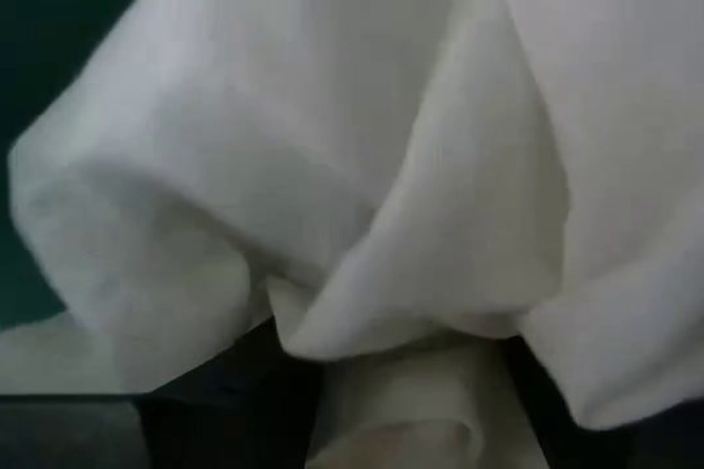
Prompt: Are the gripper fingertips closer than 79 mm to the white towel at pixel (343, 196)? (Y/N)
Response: Y

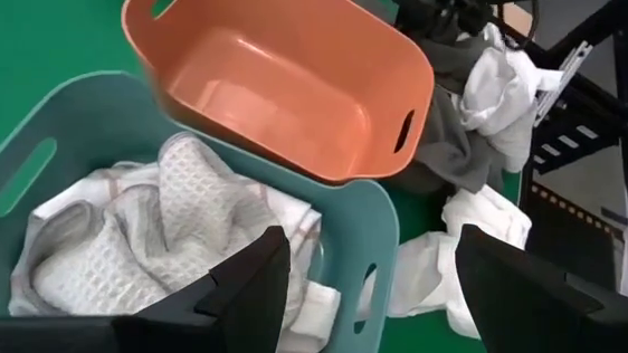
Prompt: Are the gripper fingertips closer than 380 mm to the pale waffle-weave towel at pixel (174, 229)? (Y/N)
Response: Y

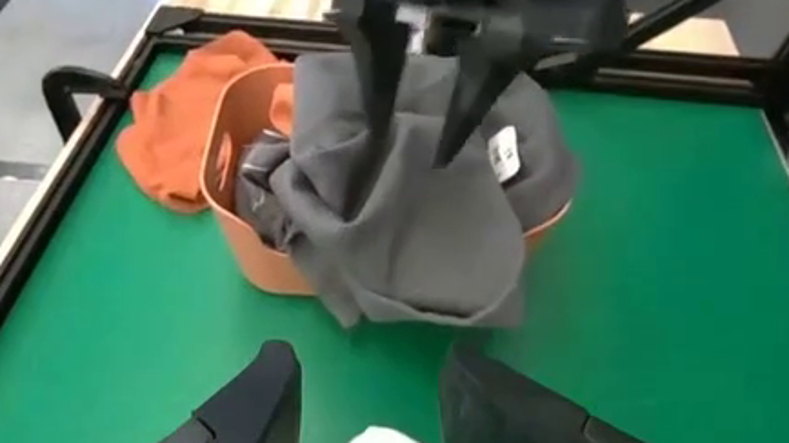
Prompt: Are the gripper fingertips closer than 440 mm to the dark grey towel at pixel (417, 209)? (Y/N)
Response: Y

